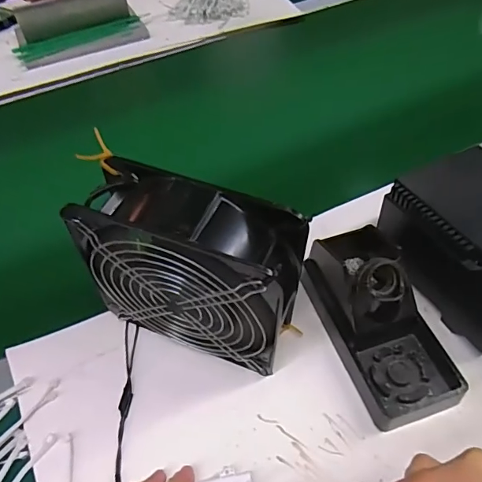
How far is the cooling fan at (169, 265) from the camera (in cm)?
32.9
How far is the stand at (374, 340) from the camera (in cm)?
35.0
